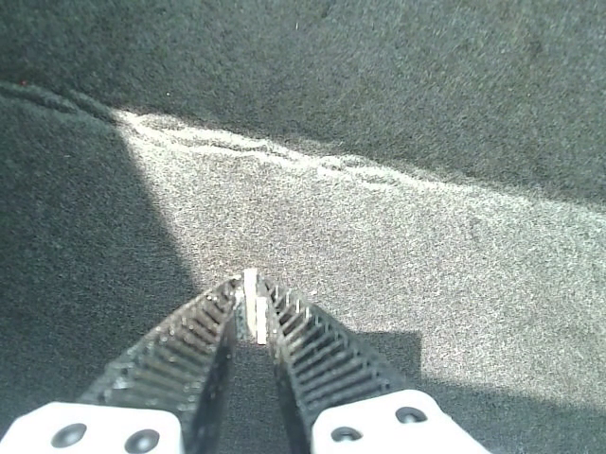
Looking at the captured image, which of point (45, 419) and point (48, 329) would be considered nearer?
point (45, 419)

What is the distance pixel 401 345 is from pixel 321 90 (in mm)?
127

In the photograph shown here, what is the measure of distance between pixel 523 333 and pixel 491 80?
0.395 feet

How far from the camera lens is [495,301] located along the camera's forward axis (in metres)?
0.206

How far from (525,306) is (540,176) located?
0.063 metres

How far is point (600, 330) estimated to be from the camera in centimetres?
20.9

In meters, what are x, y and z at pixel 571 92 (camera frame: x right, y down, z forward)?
(0.119, -0.055, 0.185)

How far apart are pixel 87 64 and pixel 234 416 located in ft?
0.595

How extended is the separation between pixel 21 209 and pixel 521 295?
0.780ft

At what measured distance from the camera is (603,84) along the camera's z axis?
184 mm

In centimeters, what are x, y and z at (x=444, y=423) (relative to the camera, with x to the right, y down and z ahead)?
(2.7, 3.7, 7.8)

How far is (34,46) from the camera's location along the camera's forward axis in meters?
0.184

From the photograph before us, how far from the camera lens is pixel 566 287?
0.671 ft

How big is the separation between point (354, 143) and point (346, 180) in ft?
0.055

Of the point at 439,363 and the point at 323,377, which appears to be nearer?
the point at 323,377

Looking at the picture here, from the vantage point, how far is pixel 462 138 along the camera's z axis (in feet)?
0.622

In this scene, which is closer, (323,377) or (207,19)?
(323,377)

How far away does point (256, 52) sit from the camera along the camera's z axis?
183 millimetres

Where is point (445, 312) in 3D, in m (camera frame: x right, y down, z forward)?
(0.074, 0.044, 0.208)

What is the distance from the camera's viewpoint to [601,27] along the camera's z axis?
17.9 cm

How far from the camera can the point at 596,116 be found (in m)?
0.187
